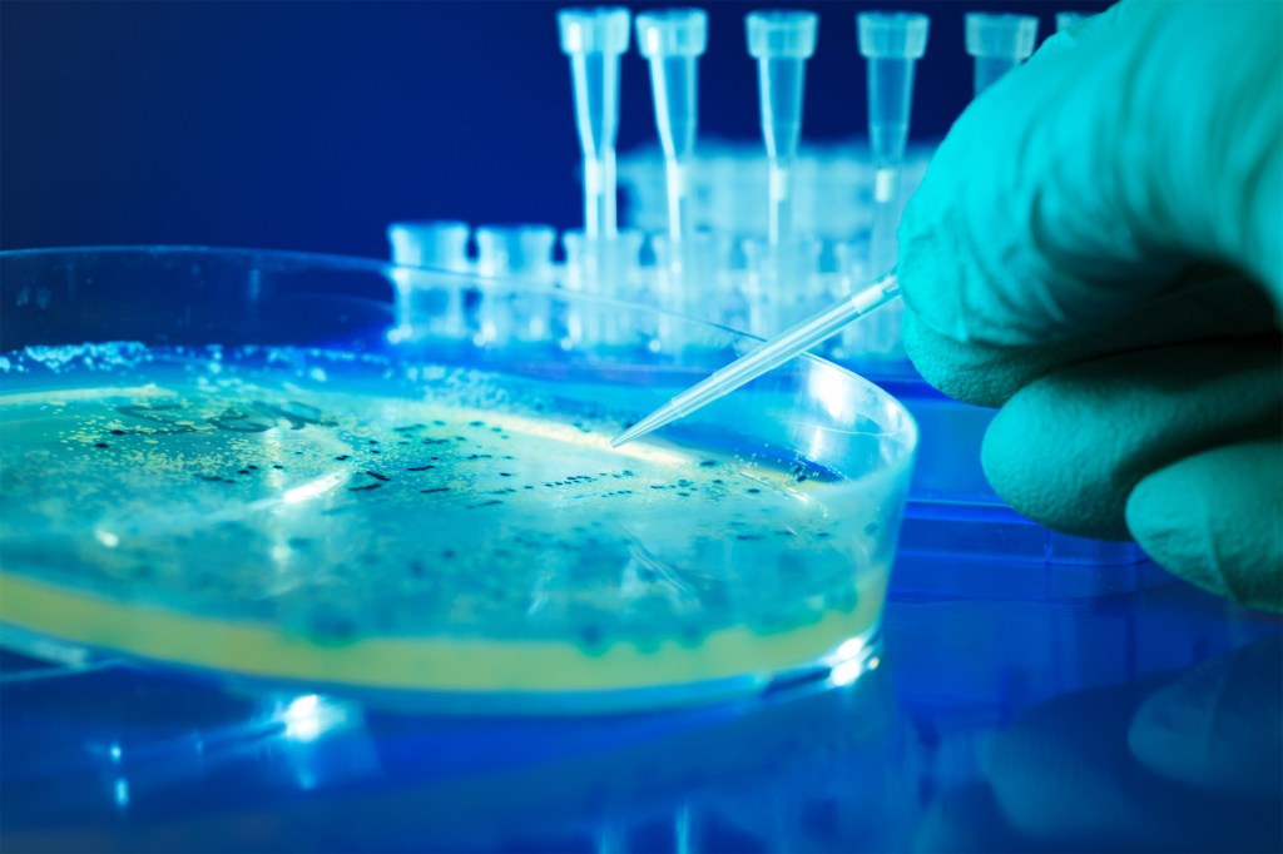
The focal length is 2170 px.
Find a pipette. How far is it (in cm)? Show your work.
Pixel: (767, 357)
Edge pixels: (610, 443), (898, 279)
Size in pixels = sqrt((898 - 610)**2 + (443 - 279)**2) = 331 px
Actual size ~ 2.8 cm
Distance from the camera = focal length * actual size / size in pixels = 2170 * 2.8 / 331 = 18.4 cm
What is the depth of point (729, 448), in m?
0.19
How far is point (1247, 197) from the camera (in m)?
0.14
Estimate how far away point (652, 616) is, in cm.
15.1
